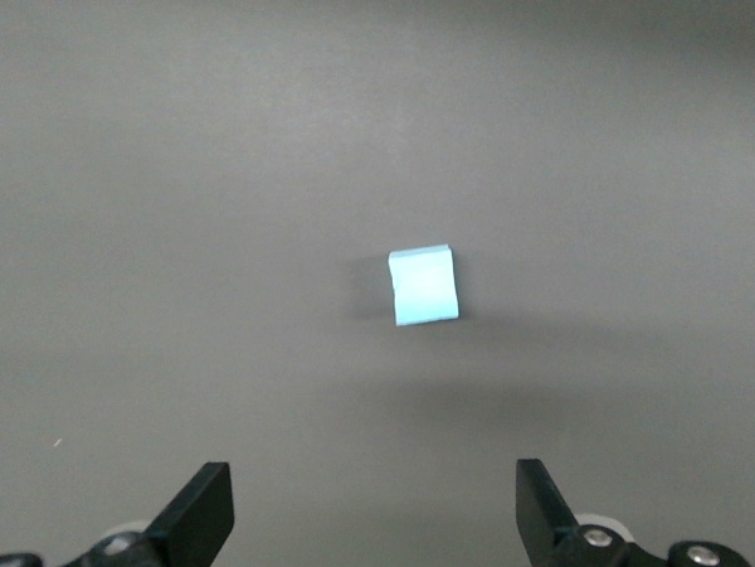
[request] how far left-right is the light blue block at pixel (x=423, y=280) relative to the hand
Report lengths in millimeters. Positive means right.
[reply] 25
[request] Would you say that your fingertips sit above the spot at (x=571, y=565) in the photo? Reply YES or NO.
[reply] YES
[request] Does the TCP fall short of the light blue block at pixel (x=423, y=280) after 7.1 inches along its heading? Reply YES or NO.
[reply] YES
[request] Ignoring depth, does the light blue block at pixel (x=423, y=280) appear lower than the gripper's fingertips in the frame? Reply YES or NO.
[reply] NO
